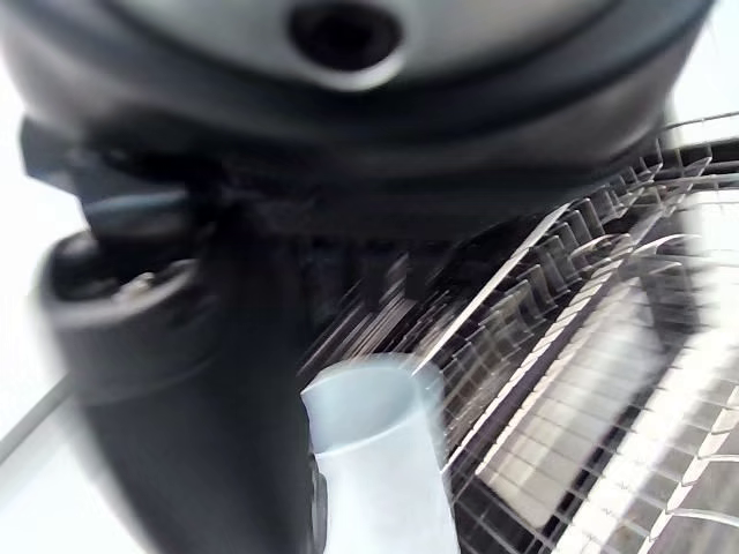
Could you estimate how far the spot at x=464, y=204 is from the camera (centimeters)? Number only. 5.9
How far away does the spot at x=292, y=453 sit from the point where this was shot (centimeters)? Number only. 5.6
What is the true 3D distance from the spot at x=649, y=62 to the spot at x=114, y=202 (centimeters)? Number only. 6.9
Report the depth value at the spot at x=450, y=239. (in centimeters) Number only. 6.4
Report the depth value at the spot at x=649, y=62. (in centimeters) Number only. 4.1
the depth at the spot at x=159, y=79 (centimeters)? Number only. 4.0
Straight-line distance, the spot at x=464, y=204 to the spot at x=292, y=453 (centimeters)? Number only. 5.0
